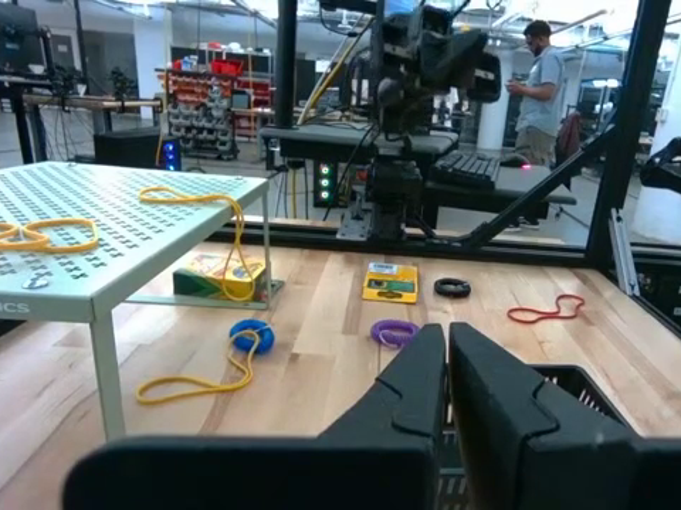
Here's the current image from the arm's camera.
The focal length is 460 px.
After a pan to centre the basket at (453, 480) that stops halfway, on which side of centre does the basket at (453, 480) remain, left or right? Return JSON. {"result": "right"}
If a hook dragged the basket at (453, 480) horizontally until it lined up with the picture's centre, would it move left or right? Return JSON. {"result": "left"}
